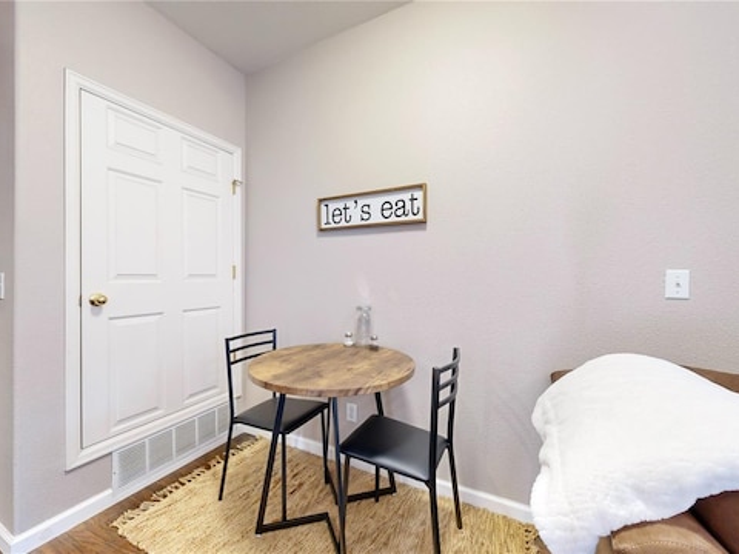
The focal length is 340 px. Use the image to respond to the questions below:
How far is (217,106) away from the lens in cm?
220

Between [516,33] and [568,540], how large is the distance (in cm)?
192

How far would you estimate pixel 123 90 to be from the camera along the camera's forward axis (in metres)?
1.68

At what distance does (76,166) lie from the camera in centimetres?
148

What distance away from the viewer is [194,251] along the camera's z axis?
206cm

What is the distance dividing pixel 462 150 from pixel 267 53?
58.5 inches

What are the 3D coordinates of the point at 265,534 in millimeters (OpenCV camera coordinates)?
(-460, 1119, 1437)

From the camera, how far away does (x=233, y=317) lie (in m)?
2.33

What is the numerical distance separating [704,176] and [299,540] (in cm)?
215

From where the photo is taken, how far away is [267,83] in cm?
231

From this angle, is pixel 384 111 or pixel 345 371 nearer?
pixel 345 371

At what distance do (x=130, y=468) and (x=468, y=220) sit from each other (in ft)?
7.08

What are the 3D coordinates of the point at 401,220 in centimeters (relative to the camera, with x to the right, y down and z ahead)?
(16, -31, 186)

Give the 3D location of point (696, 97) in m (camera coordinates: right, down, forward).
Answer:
(1.21, -0.67, 1.34)

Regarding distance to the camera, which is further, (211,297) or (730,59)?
(211,297)

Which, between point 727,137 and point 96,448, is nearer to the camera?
point 727,137

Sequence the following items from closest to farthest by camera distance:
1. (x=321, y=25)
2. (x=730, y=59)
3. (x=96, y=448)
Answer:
1. (x=730, y=59)
2. (x=96, y=448)
3. (x=321, y=25)

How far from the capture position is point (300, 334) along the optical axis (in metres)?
2.19

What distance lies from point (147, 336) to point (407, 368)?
4.71ft

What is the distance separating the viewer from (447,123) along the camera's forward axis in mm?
1759

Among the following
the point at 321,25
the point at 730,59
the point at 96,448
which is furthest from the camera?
the point at 321,25

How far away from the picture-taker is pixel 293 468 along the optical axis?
1939 mm

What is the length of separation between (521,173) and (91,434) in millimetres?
2386
